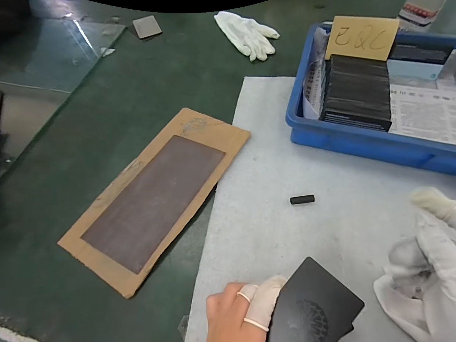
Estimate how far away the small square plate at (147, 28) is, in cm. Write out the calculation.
Opposite edges: (135, 30), (157, 23)
Physical span ≈ 5.9 cm
Span in pixels = √((157 - 135)² + (30 - 23)²) = 23 px
Focal length ≈ 230 px
Distance = focal length · physical span / span in pixels = 230 · 5.9 / 23 = 59.0 cm
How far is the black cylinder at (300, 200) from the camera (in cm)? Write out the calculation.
Opposite edges: (289, 201), (314, 198)
Physical span ≈ 3.4 cm
Span in pixels = √((314 - 289)² + (201 - 198)²) = 25 px
Distance = focal length · physical span / span in pixels = 230 · 3.4 / 25 = 31.3 cm
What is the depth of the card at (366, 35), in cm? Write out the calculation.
Opposite edges: (329, 37), (394, 39)
Physical span ≈ 10.3 cm
Span in pixels = √((394 - 329)² + (39 - 37)²) = 65 px
Distance = focal length · physical span / span in pixels = 230 · 10.3 / 65 = 36.4 cm
